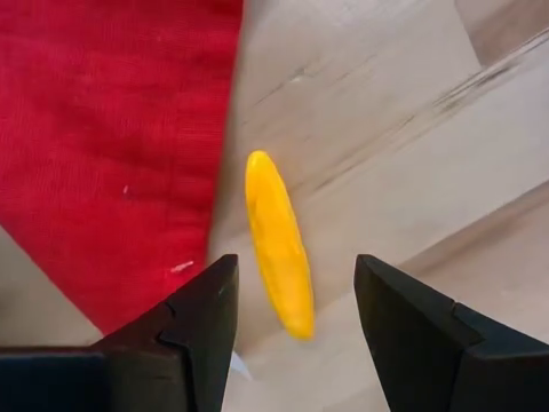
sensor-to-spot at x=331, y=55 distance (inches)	4.1
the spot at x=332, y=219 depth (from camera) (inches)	4.8
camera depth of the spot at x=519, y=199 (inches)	4.8
